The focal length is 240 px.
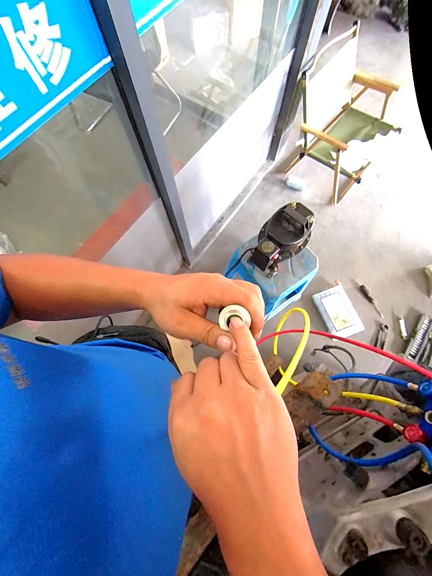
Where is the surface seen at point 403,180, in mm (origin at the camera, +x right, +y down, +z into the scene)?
(1296, -748, 1642)

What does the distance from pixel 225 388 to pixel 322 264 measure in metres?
1.514

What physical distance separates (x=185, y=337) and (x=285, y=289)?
2.523 ft

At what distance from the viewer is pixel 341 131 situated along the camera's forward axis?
1.497 meters

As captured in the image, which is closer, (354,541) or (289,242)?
(354,541)

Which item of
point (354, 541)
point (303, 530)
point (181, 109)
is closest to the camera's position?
point (303, 530)

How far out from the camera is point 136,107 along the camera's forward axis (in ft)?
1.842

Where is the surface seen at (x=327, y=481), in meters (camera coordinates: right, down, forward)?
(0.233, 0.405, 0.495)

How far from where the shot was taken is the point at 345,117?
152.8 cm

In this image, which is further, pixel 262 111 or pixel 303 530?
pixel 262 111

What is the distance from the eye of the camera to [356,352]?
4.094ft

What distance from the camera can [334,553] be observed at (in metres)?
0.305

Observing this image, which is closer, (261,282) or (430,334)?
(261,282)

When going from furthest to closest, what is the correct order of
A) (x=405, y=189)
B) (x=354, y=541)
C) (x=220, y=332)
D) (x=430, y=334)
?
(x=405, y=189)
(x=430, y=334)
(x=354, y=541)
(x=220, y=332)

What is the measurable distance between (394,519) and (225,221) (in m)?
1.444

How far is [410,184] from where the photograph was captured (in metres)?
1.634

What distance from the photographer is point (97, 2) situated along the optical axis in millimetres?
376

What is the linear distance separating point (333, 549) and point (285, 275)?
759 mm

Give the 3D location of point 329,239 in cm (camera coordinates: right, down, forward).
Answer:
(74.3, -31.8, 154.8)

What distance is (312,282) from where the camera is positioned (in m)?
1.469

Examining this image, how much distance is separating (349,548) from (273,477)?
30.1 centimetres

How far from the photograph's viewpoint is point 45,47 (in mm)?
368

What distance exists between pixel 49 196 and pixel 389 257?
7.455ft
